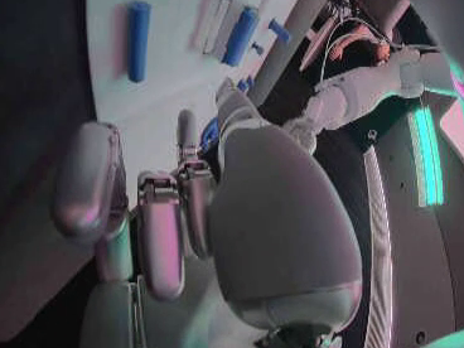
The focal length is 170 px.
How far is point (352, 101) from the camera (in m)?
0.356
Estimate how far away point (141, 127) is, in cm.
18.1
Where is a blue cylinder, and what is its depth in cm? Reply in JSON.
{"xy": [139, 13], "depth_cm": 8.2}
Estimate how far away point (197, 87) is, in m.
0.227
